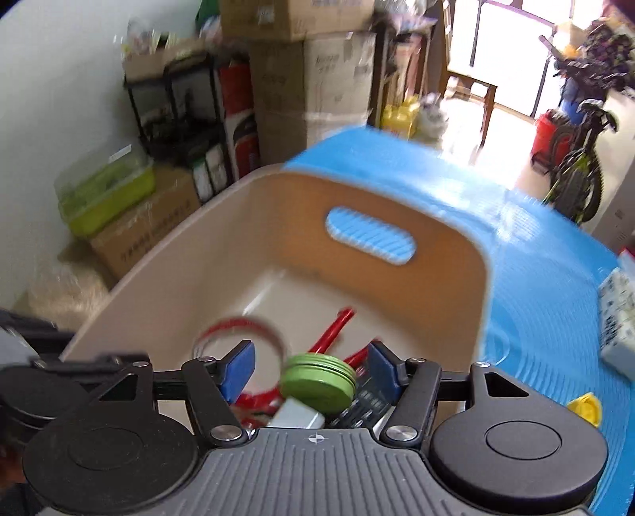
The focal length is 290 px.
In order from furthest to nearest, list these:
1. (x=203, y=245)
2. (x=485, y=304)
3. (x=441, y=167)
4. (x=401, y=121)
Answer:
(x=401, y=121) > (x=441, y=167) > (x=203, y=245) > (x=485, y=304)

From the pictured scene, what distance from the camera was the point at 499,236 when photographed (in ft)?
1.173

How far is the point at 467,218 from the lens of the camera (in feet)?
1.245

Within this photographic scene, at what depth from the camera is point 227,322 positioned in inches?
10.14

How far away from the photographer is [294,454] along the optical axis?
0.052 meters

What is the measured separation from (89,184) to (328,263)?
81.5cm

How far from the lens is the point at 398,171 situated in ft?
1.470

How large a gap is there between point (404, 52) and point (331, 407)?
157.3 centimetres

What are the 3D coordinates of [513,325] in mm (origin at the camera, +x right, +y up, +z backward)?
(219, -50, -274)

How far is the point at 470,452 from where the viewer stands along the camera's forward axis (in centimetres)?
4.7

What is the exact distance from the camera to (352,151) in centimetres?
48.5

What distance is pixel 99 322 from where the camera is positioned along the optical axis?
0.152 m

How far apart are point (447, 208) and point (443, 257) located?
0.716 ft

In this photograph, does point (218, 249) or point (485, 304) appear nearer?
point (485, 304)

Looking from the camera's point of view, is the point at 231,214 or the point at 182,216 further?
the point at 182,216

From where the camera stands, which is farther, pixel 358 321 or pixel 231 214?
pixel 358 321

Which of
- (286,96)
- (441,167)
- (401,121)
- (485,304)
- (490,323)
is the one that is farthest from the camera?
(401,121)

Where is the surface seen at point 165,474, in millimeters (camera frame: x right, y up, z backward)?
(-28, -36, -41)

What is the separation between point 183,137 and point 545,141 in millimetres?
2032

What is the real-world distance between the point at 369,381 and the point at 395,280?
9.1 cm

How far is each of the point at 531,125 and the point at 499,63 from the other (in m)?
0.667

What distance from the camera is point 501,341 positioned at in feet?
0.864

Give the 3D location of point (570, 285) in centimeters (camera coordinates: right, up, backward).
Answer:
(35.9, -0.7, -30.4)
